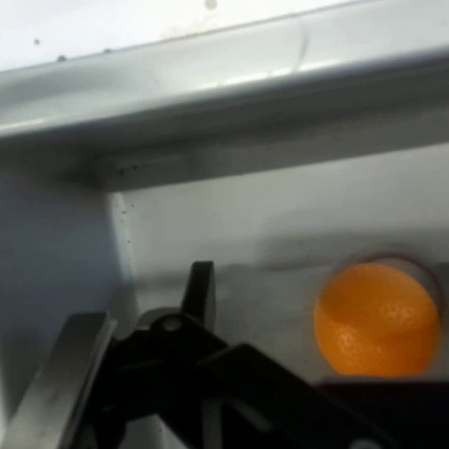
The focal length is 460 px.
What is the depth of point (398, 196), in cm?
16.9
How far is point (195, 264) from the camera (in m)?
0.151
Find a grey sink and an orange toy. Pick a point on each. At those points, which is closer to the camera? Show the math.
Grey sink: pixel (163, 84), depth ≈ 10.7 cm
Orange toy: pixel (376, 320), depth ≈ 14.5 cm
Compare the depths: 10.7 < 14.5
Closer to the camera: grey sink
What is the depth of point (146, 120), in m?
0.117
